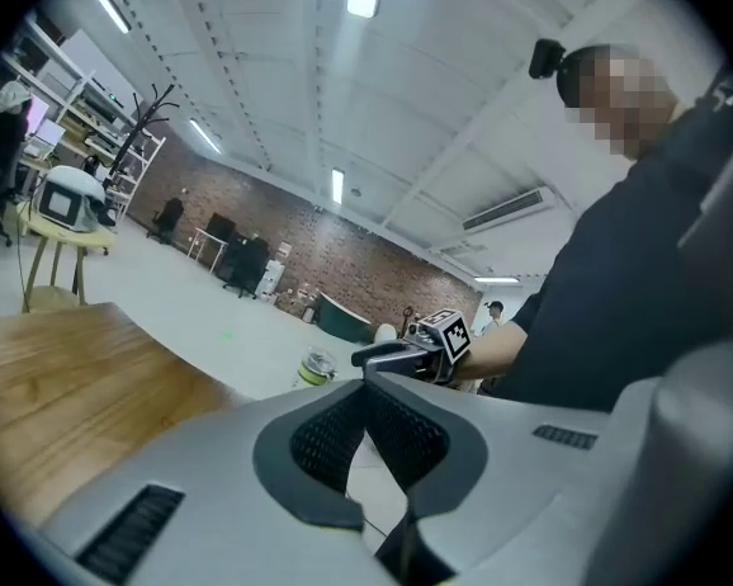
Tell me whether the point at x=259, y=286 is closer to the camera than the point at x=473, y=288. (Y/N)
Y
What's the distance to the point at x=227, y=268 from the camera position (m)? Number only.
3.36
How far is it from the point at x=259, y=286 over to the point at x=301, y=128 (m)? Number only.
3.10
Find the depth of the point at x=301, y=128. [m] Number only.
2.30
